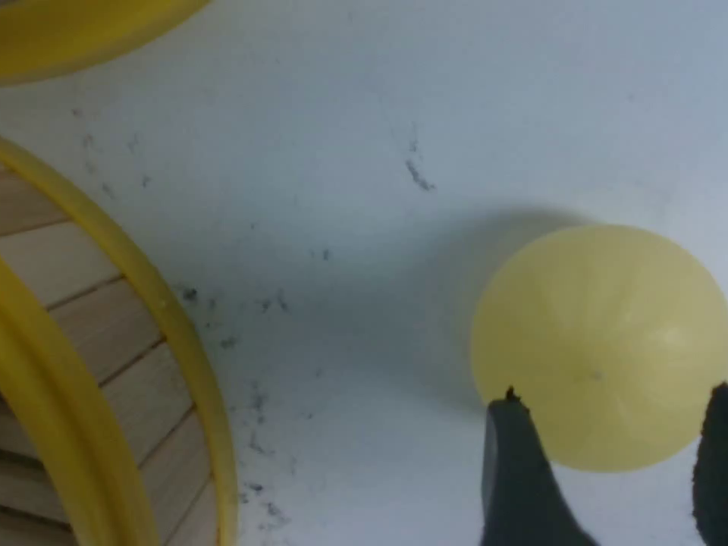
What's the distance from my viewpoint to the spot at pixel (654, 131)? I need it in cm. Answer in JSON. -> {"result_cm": 16.7}
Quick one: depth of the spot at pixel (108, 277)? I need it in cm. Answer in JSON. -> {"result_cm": 15.9}
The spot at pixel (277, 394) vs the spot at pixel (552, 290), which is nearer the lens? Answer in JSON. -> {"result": "spot at pixel (552, 290)"}
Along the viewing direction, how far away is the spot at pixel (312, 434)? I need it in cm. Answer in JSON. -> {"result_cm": 18.7}
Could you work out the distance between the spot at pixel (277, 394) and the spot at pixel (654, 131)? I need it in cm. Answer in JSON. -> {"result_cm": 11.5}
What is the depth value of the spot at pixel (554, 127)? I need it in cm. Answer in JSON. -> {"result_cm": 16.8}
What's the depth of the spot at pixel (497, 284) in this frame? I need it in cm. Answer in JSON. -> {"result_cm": 15.6}
